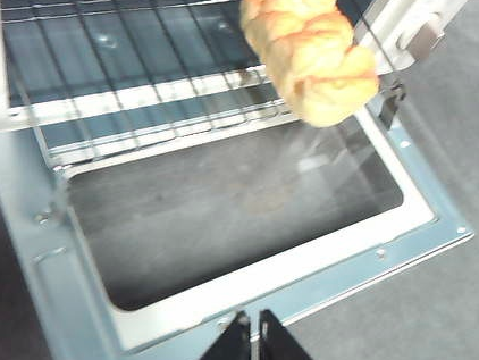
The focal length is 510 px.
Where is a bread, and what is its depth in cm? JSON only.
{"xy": [294, 25], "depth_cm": 30.8}
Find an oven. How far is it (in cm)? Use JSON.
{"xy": [170, 201], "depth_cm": 35.9}
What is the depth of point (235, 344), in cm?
9.9
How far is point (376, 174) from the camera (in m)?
0.438
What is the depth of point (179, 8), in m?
0.410
